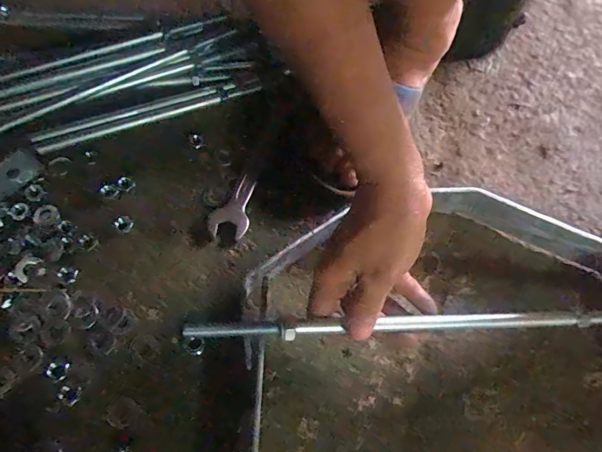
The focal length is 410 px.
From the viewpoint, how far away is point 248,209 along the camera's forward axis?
43.4cm

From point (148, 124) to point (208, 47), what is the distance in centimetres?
12.4

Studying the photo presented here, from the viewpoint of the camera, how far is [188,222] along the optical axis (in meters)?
0.421

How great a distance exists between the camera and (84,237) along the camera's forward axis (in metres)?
0.390

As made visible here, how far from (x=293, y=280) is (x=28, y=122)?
33.2 cm

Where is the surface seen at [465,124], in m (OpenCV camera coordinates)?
(0.204, -0.127, 0.532)

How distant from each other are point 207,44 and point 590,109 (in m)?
0.499

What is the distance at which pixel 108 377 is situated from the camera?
347 millimetres

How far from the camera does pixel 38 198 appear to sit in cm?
40.5

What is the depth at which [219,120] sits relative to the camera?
0.476 meters

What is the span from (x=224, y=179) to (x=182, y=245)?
9.1cm

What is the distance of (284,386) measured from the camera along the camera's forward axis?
0.362m

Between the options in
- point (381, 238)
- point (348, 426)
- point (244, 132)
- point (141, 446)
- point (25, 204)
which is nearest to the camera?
point (381, 238)

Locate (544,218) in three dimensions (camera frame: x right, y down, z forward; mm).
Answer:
(236, -7, 422)

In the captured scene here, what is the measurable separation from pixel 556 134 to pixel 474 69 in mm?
136

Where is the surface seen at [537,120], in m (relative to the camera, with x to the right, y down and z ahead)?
(0.298, -0.134, 0.548)

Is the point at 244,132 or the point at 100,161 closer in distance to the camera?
the point at 100,161

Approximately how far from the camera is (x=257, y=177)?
0.453 meters

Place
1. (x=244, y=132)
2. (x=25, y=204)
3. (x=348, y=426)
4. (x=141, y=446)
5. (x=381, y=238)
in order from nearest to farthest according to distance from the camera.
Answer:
(x=381, y=238)
(x=141, y=446)
(x=348, y=426)
(x=25, y=204)
(x=244, y=132)

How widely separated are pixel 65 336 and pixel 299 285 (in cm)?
22.0

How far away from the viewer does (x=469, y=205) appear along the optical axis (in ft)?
1.492

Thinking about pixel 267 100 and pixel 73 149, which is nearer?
pixel 73 149

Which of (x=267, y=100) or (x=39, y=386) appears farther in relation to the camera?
(x=267, y=100)
